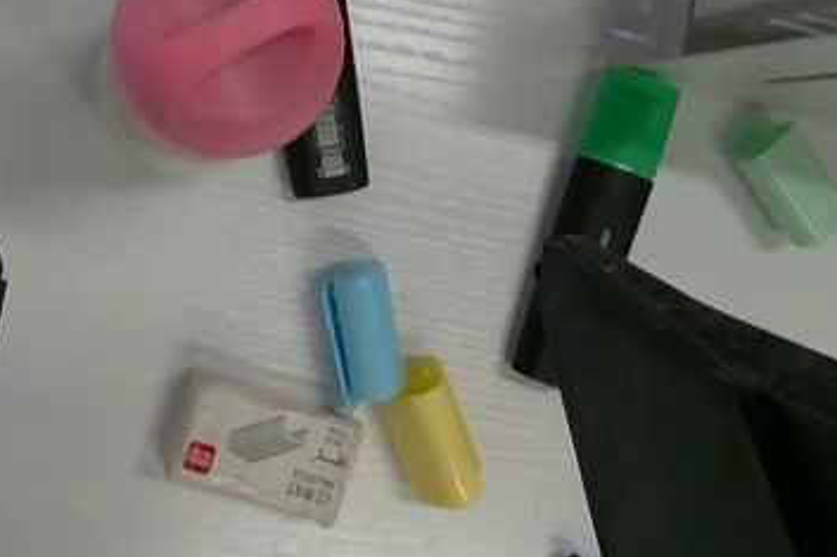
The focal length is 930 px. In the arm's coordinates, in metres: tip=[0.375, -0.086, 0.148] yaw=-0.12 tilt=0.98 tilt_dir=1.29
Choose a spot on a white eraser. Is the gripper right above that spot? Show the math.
White eraser: pixel (240, 442)
Going straight down, the gripper lands at: (185, 238)
Offset right in the picture ≈ 0.015 m
Offset up in the picture ≈ -0.060 m
Picture right, in the arm's axes = (cos(yaw), sin(yaw)) = (cos(-0.12), sin(-0.12)) = (0.993, -0.120)
Picture up, in the arm's axes = (-sin(yaw), cos(yaw)) = (0.120, 0.993)
Move = offset right × picture right + offset up × picture up = 0.015 × (0.993, -0.120) + (-0.060) × (0.120, 0.993) = (0.008, -0.061) m
Goal = tip + move = (0.375, -0.086) + (0.008, -0.061) = (0.383, -0.147) m
Distance to move = √(0.008² + (-0.061)²) = 0.062 m
Lined up (within 0.02 m)? 0.062 ≥ 0.02, so no
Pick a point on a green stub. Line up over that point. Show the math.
Green stub: pixel (624, 138)
Going straight down, the gripper lands at: (185, 238)
Offset right in the picture ≈ 0.138 m
Offset up in the picture ≈ 0.030 m
Picture right, in the arm's axes = (cos(yaw), sin(yaw)) = (cos(-0.12), sin(-0.12)) = (0.993, -0.120)
Picture up, in the arm's axes = (-sin(yaw), cos(yaw)) = (0.120, 0.993)
Move = offset right × picture right + offset up × picture up = 0.138 × (0.993, -0.120) + 0.030 × (0.120, 0.993) = (0.141, 0.013) m
Goal = tip + move = (0.375, -0.086) + (0.141, 0.013) = (0.516, -0.073) m
Distance to move = √(0.141² + 0.013²) = 0.142 m
Lined up already (within 0.02 m)? 0.142 ≥ 0.02, so no
